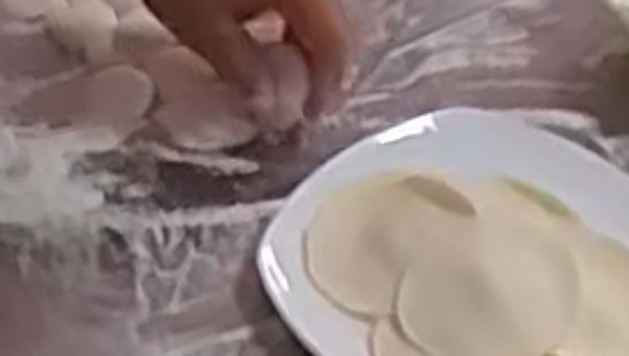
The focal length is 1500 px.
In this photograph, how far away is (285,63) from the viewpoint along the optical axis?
0.703m

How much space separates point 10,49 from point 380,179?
0.694ft

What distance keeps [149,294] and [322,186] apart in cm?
9.5

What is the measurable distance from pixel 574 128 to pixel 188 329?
0.222 metres

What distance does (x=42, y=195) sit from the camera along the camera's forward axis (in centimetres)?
69.0

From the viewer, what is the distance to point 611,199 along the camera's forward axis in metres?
0.686

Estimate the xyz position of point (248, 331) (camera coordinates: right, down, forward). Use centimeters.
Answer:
(-2.8, 6.5, 64.1)

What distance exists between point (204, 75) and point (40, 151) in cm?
8.9

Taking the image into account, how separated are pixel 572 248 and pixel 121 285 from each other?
0.196 meters

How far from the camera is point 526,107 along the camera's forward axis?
752 mm

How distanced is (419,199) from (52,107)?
0.618 feet

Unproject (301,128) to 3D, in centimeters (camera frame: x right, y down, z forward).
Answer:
(-0.6, -2.4, 72.7)

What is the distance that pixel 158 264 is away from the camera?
2.190 feet

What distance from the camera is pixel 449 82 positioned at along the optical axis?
76.9 centimetres

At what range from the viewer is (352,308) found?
2.074 ft

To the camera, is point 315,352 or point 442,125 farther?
point 442,125

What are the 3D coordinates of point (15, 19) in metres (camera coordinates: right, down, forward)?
(-0.156, -0.083, 0.788)

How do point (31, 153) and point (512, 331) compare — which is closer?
point (512, 331)

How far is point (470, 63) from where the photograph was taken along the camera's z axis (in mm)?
778

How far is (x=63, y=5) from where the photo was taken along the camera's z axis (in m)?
0.786
